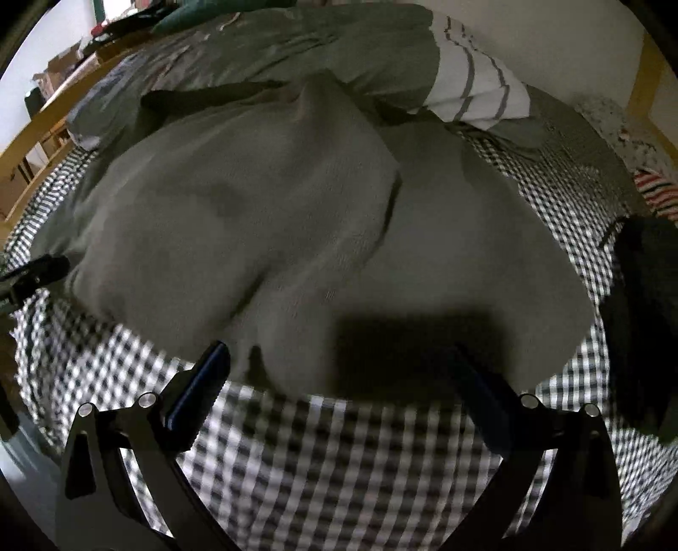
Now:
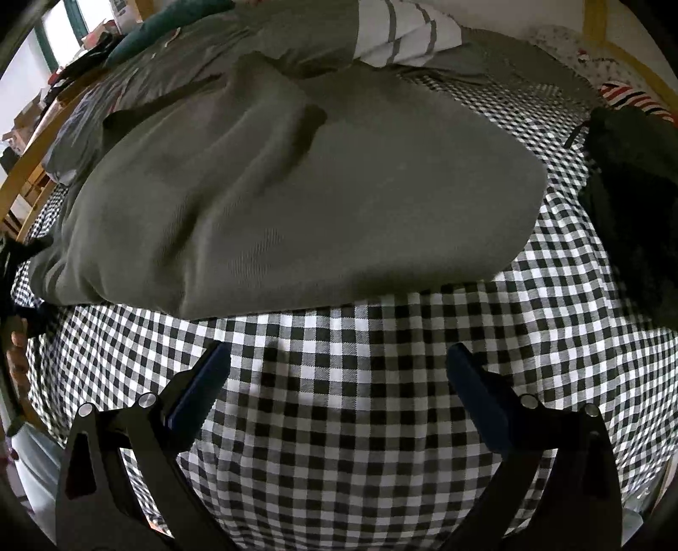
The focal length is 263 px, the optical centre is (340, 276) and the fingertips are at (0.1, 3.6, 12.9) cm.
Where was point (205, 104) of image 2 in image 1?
[273, 125]
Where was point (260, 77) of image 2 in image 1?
[338, 109]
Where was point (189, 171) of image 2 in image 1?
[256, 218]
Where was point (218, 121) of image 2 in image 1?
[292, 158]
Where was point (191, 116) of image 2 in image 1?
[256, 137]
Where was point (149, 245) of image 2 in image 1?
[201, 301]
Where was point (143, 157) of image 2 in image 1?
[195, 174]
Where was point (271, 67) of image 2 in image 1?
[348, 98]
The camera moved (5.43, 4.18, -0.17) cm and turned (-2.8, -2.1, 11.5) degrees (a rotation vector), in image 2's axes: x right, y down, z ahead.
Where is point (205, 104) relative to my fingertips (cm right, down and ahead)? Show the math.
Same point in image 1: (273, 125)
Lens distortion: too large to triangulate
Depth ≈ 17.6 cm
Right of the camera ≈ -12.2 cm
Down from the camera ≈ -15.7 cm
Offset = (right, down, depth) - fingertips = (-12.2, -15.7, 17.6) - (0.1, 3.6, 12.9) = (-12.3, -19.3, 4.7) cm
Between the fingers? no
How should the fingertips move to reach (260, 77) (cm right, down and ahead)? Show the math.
Same point in image 1: (338, 109)
Lens distortion: too large to triangulate
Depth ≈ 18.7 cm
Right of the camera ≈ -7.6 cm
Down from the camera ≈ -18.9 cm
Offset = (right, down, depth) - fingertips = (-7.6, -18.9, 18.7) - (0.1, 3.6, 12.9) = (-7.7, -22.5, 5.8) cm
Between the fingers? no
